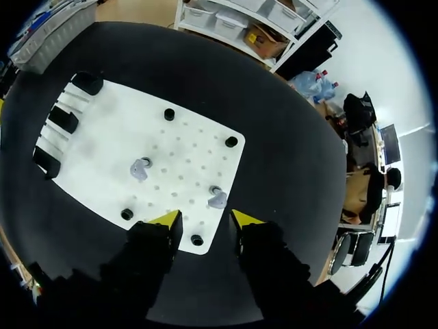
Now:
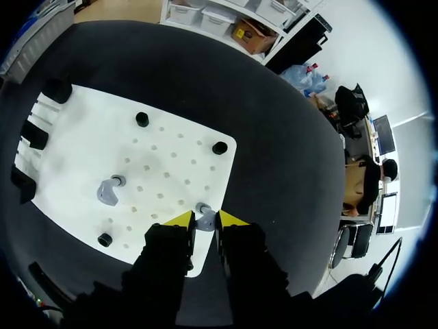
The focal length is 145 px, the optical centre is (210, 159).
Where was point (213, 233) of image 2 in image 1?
[223, 211]
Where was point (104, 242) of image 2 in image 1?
[126, 215]
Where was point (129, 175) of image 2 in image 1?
[155, 159]
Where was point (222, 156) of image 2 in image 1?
[233, 149]
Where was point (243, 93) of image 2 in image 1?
[253, 98]
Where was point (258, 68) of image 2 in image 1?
[267, 74]
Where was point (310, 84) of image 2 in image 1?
[319, 91]
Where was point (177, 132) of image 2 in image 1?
[198, 127]
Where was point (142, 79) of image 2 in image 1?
[167, 81]
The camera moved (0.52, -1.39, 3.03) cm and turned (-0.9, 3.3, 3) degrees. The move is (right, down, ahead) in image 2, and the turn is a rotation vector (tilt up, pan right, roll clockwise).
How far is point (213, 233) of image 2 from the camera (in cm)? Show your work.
Match in image 1: (223, 211)
Lens distortion: too large to triangulate
Depth by eye ≈ 13.4 cm
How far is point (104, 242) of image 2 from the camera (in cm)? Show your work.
Match in image 1: (126, 215)
Lens distortion: too large to triangulate
Depth by eye ≈ 8.7 cm
